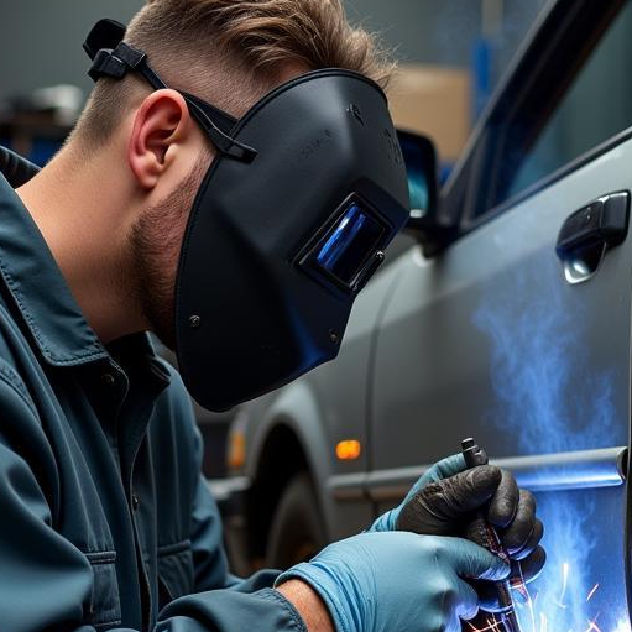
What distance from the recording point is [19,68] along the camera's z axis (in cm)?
1048

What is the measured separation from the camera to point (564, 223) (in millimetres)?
2160

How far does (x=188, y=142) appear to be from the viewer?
178 centimetres

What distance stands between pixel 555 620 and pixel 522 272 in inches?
22.0

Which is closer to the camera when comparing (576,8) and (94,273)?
(94,273)

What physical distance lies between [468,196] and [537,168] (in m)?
5.46

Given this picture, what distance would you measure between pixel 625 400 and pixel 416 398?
884 millimetres

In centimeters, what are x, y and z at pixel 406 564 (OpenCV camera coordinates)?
(10, 29, 169)

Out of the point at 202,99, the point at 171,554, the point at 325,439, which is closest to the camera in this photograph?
the point at 202,99

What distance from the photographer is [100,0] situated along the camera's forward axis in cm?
1063

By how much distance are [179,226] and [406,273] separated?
131 centimetres

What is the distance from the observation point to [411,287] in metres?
2.94

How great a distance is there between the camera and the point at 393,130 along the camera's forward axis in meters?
2.01

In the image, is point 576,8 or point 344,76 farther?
point 576,8

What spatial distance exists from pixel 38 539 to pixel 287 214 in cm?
53

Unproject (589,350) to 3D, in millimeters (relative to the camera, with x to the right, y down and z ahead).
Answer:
(382, 48, 2020)

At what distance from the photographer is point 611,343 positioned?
1954mm

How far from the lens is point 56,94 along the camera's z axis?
9.20 meters

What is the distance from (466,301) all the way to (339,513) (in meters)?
0.82

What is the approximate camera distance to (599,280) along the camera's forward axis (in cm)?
202

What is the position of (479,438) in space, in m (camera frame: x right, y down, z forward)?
(0.28, 0.21, 2.45)

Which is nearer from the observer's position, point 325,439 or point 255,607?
point 255,607

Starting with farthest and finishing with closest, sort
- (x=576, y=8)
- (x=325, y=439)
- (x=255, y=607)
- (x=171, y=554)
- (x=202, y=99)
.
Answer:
(x=325, y=439), (x=576, y=8), (x=171, y=554), (x=202, y=99), (x=255, y=607)
